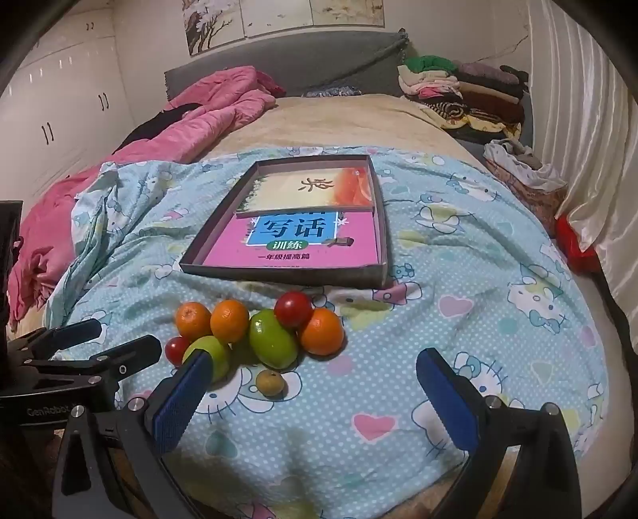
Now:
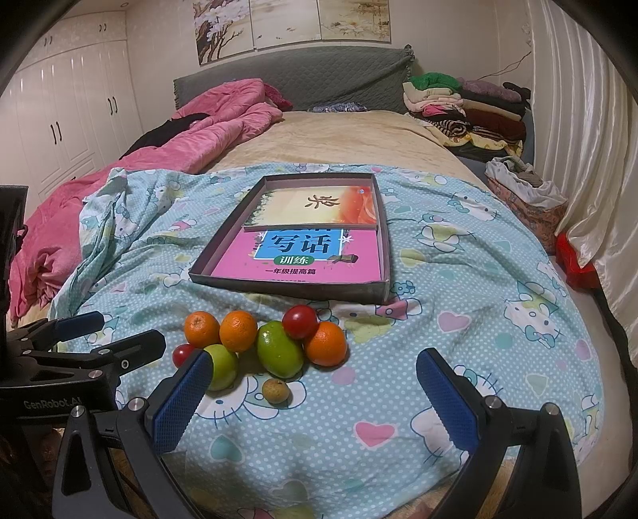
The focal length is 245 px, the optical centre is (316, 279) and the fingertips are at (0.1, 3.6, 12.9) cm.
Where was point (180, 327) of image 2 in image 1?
[172, 319]
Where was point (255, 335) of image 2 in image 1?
[246, 325]
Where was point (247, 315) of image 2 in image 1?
[237, 304]
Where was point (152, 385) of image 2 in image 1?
[146, 380]
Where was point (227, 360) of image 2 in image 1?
[219, 352]
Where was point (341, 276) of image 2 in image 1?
[337, 260]
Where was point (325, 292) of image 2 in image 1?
[319, 277]
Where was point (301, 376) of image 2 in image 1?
[296, 366]
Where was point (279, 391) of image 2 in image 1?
[273, 383]
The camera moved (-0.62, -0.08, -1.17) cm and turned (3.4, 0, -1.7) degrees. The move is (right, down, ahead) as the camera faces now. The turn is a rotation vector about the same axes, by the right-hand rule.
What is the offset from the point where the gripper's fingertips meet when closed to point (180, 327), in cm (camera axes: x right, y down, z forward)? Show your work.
Match in image 1: (172, 319)
Lens distortion: too large to triangulate
Estimated depth ≈ 24.6 cm
Right of the camera ≈ -15.6 cm
Down from the camera ≈ 5.5 cm
Offset = (right, down, depth) - fingertips = (-15.6, 5.5, 24.6) - (0.1, 3.6, 12.9) = (-15.7, 1.9, 11.7) cm
Would the fingertips close on that exact spot? no
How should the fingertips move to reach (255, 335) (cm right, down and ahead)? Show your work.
Match in image 1: (246, 325)
Lens distortion: small
Without the rotation = (246, 325) rotated by (-3.4, 0, 1.7) degrees = (244, 338)
Shift in x = 244 - 255 = -11 px
Pixels from centre = 244 - 316 = -72 px
Depth = (focal length × move right - pixels from centre × move ahead) / shift = (245 × (-0.62) - (-72) × (-1.17)) / (-11) = (-151.9 - 84.24) / (-11) = -236.14 / (-11) = 21.5 cm
Right of the camera ≈ -5.6 cm
Down from the camera ≈ 5.1 cm
Offset = (right, down, depth) - fingertips = (-5.6, 5.1, 21.5) - (0.1, 3.6, 12.9) = (-5.7, 1.5, 8.6) cm
Would the fingertips close on that exact spot? no
